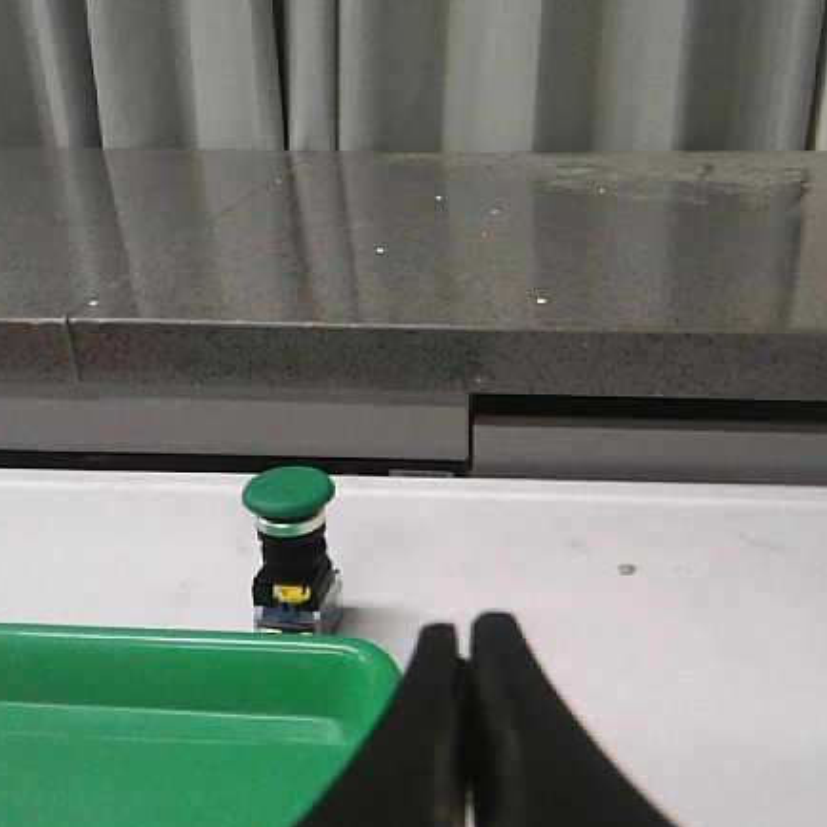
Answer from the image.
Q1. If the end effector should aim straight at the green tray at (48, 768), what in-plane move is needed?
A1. 0.158 m to the left and 0.171 m down, roughly.

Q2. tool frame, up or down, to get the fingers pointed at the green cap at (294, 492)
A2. To aim directly at the green cap at (294, 492), the end effector must shift, in its own frame, down.

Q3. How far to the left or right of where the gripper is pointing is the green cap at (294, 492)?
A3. For the green cap at (294, 492): 0.073 m to the left.

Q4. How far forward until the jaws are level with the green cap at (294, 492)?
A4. 0.257 m or so.

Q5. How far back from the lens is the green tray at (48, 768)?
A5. I'd say 0.354 m.

